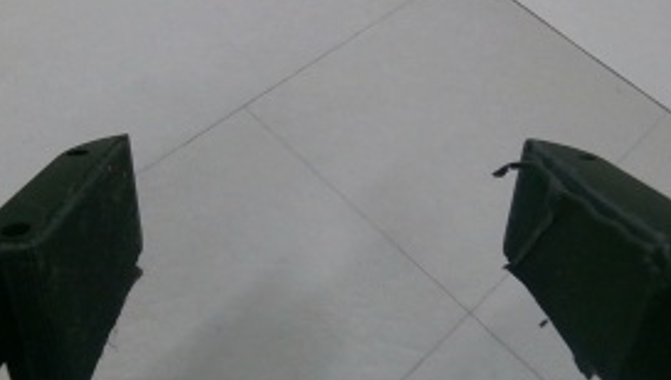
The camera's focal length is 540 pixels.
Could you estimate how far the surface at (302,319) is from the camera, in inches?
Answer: 5.3 in
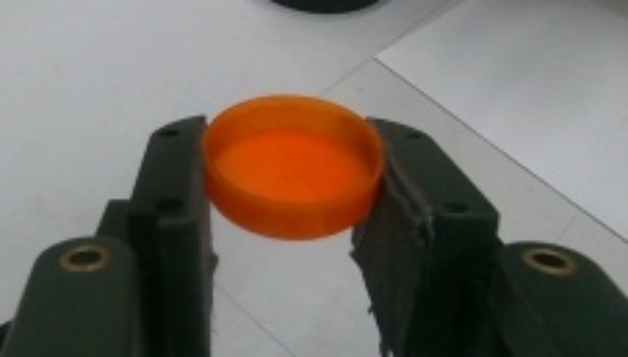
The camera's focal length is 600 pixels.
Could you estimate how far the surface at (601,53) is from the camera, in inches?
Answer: 10.2 in
